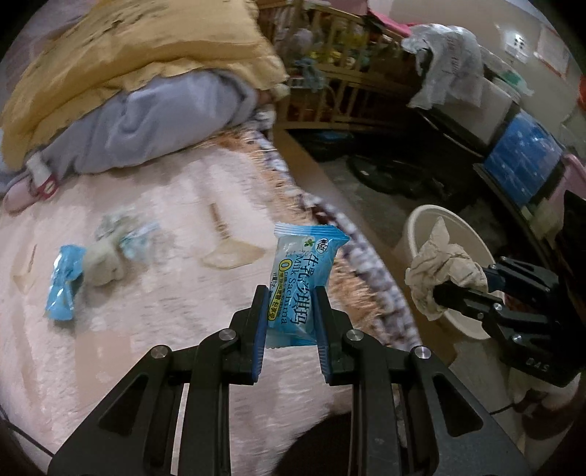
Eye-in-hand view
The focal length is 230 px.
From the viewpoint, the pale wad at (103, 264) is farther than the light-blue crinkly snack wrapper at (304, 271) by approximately 6.8 cm.
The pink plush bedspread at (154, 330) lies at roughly 18.4 cm from the camera.
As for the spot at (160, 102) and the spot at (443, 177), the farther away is the spot at (443, 177).
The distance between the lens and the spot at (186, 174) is 31.5 cm.
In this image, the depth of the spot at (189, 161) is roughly 32.9 cm.
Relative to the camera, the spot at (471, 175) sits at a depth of 76.3 cm.
